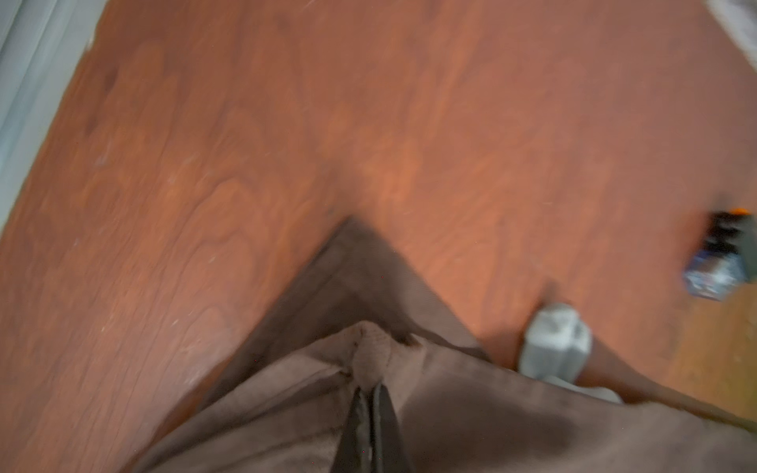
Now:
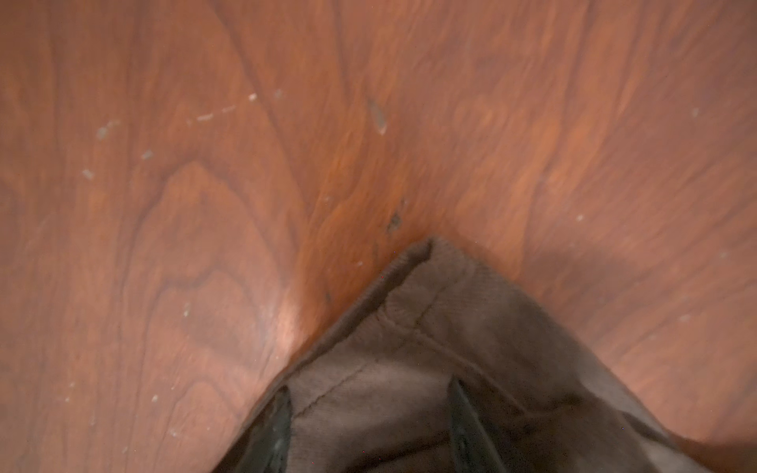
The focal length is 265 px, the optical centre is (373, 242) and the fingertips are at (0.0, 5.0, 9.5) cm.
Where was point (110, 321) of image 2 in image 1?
[159, 265]
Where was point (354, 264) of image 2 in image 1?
[311, 232]
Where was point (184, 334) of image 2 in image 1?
[207, 274]
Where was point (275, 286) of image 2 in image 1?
[268, 244]
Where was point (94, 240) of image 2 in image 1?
[164, 215]
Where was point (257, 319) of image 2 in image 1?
[254, 264]
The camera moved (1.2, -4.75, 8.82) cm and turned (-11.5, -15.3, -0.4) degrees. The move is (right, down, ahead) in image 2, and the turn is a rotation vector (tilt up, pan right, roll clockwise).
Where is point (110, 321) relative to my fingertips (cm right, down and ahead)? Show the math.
In image 1: (159, 265)
Lens distortion: small
With the camera's turn undone = (159, 265) rotated by (11.5, 15.3, 0.4) degrees = (257, 211)
Disparity in x = 257 - 110 = 147 px
Pixels from centre = 257 - 373 = -116 px
Depth = (focal length * move right - pixels from centre * move ahead) / disparity = (265 * 1.2 - (-116) * 8.82) / 147 = (318 - (-1023.12)) / 147 = 1341.12 / 147 = 9.1 cm
Right of the camera: about -9.1 cm
Down from the camera: about 2.5 cm
Offset = (right, down, depth) - fingertips = (-9.1, 2.5, 9.1) - (0.0, 5.0, 9.5) = (-9.1, -2.5, -0.4) cm
Would the fingertips close on that exact spot? no
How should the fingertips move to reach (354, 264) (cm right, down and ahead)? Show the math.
In image 1: (311, 232)
Lens distortion: small
With the camera's turn undone = (311, 232) rotated by (11.5, 15.3, 0.4) degrees = (383, 178)
Disparity in y = 178 - 264 = -86 px
Pixels from centre = 178 - 242 = -64 px
Depth = (focal length * move down - pixels from centre * move ahead) / disparity = (265 * (-4.75) - (-64) * 8.82) / (-86) = (-1258.75 - (-564.48)) / (-86) = -694.27 / (-86) = 8.1 cm
Right of the camera = (x - centre x) * depth / focal length = (354 - 373) * 8.1 / 265 = -0.6 cm
Down from the camera = (y - centre y) * depth / focal length = (264 - 242) * 8.1 / 265 = 0.7 cm
Offset = (right, down, depth) - fingertips = (-0.6, 0.7, 8.1) - (0.0, 5.0, 9.5) = (-0.6, -4.3, -1.4) cm
Would the fingertips close on that exact spot? no
